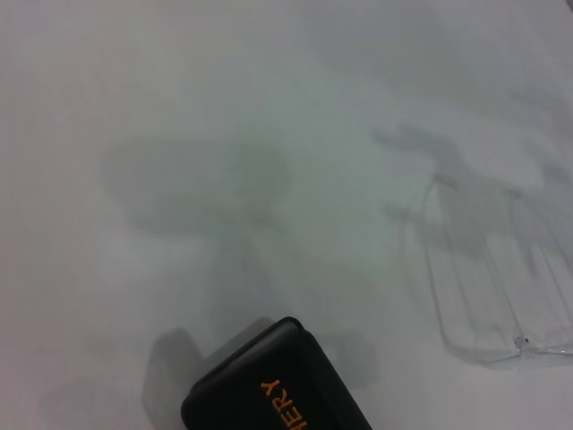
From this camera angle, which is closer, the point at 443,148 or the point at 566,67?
the point at 443,148

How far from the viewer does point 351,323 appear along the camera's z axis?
1.054ft

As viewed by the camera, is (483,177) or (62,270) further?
(483,177)

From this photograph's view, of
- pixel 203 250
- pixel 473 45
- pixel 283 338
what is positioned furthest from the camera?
pixel 473 45

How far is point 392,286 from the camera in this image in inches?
13.72

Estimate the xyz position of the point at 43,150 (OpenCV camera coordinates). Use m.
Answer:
(-0.116, -0.033, 0.269)

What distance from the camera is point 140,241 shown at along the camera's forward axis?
27.5 centimetres

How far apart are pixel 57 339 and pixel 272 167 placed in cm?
15.8

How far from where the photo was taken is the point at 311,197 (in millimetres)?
343

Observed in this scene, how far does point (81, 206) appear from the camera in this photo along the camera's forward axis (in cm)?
26.7

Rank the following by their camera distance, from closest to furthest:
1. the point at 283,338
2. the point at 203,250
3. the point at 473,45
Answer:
the point at 283,338
the point at 203,250
the point at 473,45

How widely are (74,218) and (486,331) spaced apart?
10.84 inches

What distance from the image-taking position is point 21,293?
240mm

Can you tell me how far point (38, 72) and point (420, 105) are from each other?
0.927 ft

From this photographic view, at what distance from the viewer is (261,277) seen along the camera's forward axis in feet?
0.993

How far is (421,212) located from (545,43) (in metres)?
0.335

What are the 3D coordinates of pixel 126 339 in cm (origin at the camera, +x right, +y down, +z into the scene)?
(-7.1, 5.6, 25.4)

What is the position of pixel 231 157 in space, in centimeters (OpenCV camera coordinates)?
(-2.9, -3.6, 32.4)

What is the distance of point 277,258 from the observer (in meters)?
0.313

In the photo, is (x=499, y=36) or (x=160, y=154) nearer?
(x=160, y=154)

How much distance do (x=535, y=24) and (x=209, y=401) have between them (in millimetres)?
562

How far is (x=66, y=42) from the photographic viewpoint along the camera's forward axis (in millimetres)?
298

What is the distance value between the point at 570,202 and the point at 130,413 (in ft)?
1.395
